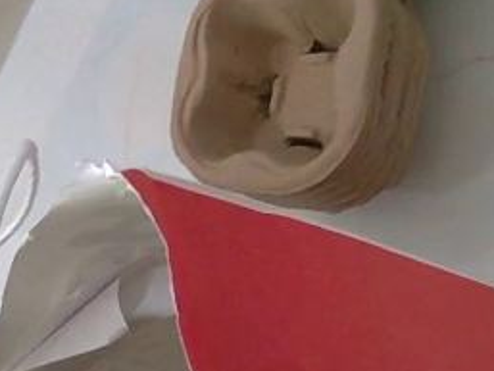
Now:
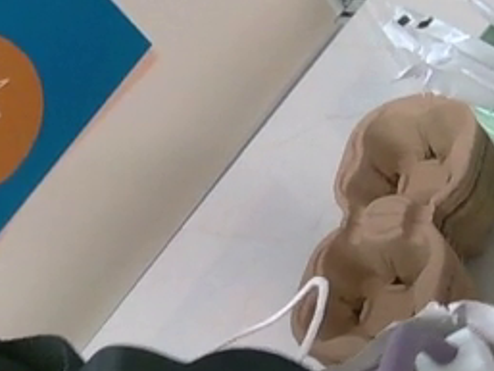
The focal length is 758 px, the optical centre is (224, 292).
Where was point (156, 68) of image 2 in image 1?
out of view
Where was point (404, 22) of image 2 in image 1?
out of view
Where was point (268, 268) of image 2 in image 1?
[160, 20]
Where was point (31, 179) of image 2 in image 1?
out of view
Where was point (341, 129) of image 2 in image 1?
out of view
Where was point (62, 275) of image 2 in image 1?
out of view
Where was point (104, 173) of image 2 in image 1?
out of view
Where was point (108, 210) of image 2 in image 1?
out of view
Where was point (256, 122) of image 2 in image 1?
out of view
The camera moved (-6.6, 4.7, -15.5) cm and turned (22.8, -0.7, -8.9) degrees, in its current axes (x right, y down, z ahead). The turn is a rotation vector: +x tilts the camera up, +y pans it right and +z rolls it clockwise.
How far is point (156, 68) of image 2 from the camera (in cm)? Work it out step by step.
Same point in image 1: out of view, so can't triangulate
Depth ≈ 85.8 cm
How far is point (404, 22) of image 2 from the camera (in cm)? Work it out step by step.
Same point in image 1: out of view, so can't triangulate
Depth ≈ 40.7 cm
